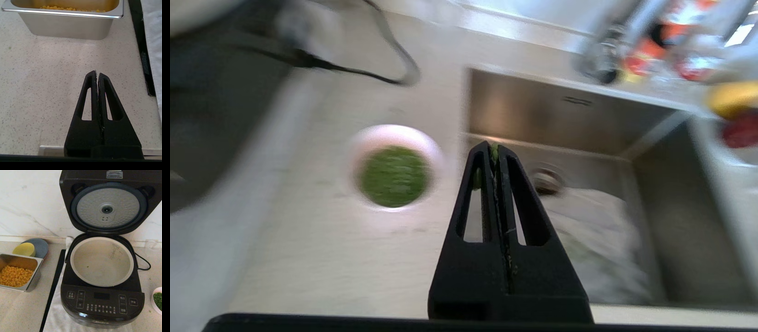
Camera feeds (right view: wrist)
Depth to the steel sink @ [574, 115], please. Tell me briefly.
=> Looks like 68 centimetres.
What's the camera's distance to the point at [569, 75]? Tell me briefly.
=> The depth is 62 centimetres.
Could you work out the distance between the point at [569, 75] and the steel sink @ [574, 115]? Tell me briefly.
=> Straight line: 10 centimetres.
